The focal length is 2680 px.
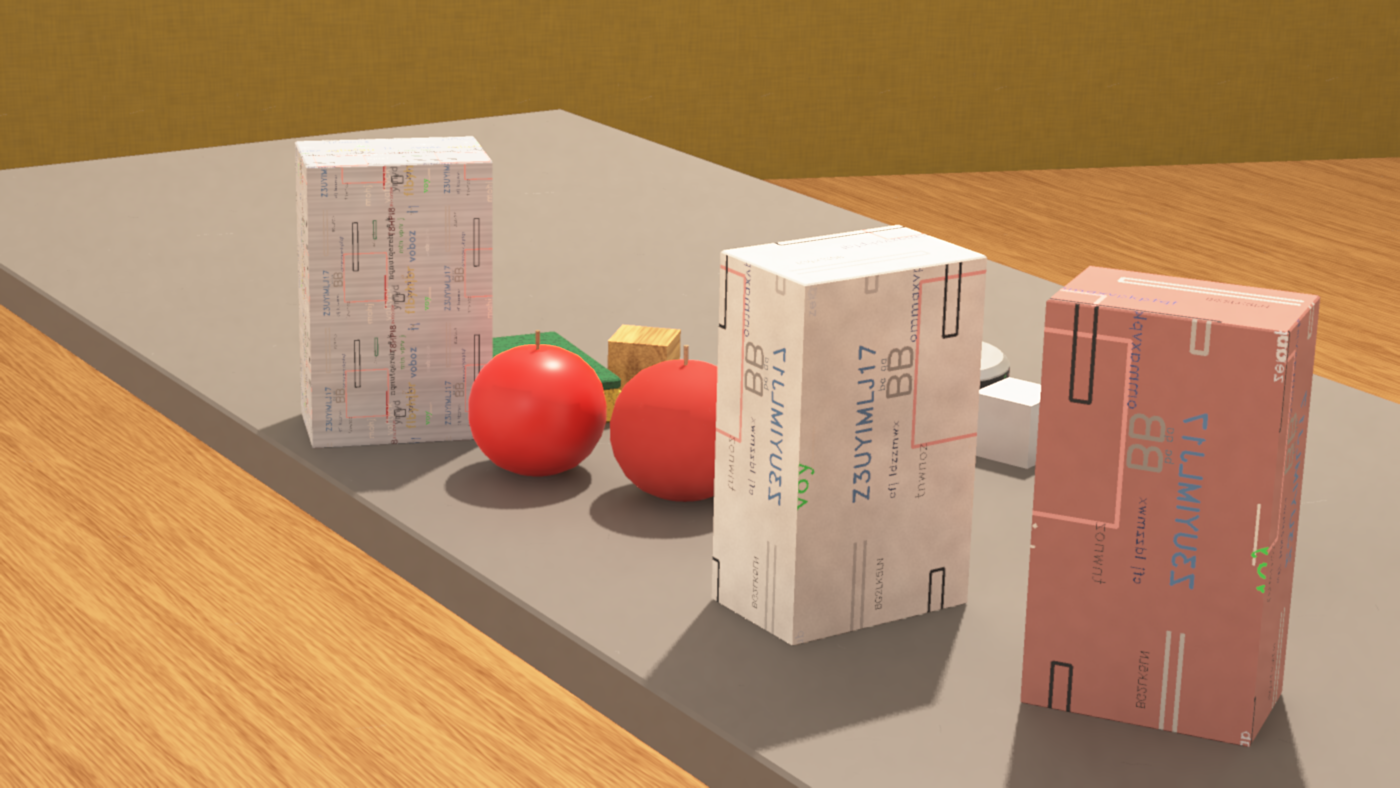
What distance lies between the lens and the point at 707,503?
1.374 metres

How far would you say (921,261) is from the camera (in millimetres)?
1188

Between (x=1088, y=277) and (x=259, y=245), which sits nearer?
(x=1088, y=277)

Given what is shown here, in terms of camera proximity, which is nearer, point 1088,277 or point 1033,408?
point 1088,277

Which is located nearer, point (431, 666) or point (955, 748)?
point (955, 748)

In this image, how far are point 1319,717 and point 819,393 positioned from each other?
0.833 ft

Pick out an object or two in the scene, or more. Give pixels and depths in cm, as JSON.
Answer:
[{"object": "box", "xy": [393, 287], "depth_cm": 142.4}]

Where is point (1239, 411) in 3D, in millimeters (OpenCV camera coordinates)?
(216, 7, 1069)

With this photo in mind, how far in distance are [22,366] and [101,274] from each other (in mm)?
2139

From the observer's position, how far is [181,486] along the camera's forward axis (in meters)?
3.364

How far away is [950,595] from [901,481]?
0.070 m

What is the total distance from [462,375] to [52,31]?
3414mm

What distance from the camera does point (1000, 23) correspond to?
16.677 feet

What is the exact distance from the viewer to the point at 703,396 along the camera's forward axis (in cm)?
134.2

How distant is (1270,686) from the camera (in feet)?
3.712

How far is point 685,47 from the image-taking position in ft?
16.221

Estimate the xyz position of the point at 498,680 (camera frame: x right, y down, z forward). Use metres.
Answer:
(-0.212, 0.301, 2.816)

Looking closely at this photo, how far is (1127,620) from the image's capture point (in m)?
1.114
